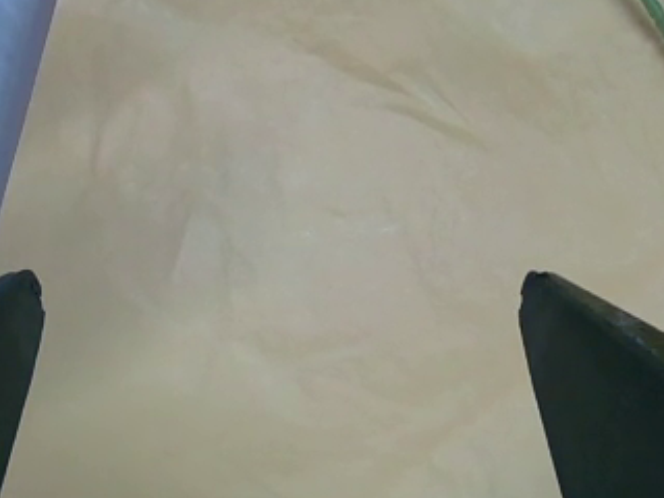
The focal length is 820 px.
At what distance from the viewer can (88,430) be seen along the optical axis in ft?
0.907

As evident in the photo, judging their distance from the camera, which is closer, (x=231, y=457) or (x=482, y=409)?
(x=231, y=457)

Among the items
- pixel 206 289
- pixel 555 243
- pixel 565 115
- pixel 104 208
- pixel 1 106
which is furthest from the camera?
pixel 555 243

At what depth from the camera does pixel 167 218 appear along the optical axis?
258mm

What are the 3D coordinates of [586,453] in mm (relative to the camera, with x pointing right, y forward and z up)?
(36, 121, -29)

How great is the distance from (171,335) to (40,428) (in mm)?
53

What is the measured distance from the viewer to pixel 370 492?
0.333m

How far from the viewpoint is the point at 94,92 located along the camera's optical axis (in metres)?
0.235

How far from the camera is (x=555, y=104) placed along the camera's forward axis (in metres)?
0.295

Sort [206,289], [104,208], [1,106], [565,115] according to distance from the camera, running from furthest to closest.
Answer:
[565,115] → [206,289] → [104,208] → [1,106]

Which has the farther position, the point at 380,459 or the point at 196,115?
the point at 380,459

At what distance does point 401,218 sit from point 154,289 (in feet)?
0.292

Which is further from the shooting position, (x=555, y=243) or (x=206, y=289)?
(x=555, y=243)

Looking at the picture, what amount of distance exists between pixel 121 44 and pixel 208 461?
0.153 metres

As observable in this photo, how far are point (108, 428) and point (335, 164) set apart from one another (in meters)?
0.119

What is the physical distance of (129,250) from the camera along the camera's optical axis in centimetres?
25.7

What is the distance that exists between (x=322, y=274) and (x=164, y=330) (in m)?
0.057

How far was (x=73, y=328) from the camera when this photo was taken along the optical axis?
0.260 meters

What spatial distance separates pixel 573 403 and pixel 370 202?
16.3 centimetres

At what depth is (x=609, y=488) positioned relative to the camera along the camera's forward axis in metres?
0.114

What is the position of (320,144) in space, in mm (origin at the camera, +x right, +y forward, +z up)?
(-4, 267, 35)

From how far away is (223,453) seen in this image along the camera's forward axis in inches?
11.80

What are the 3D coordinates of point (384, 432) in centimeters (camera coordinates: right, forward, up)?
(2.0, 32.4, -7.1)
